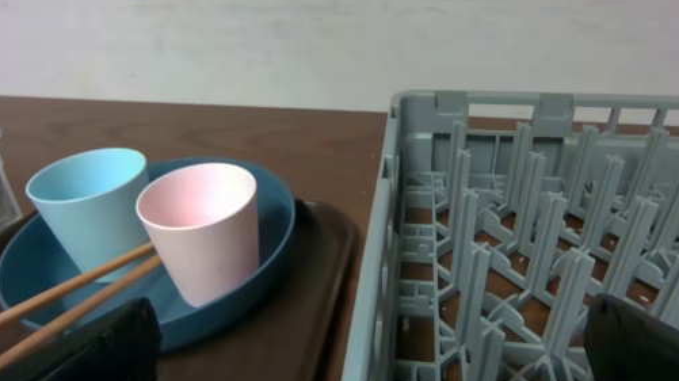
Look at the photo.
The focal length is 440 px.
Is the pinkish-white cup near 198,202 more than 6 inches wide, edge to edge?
nope
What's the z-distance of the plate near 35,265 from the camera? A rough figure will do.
31 centimetres
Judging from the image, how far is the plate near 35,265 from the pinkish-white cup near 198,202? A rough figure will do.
12 centimetres
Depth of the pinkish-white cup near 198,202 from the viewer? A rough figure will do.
31 centimetres
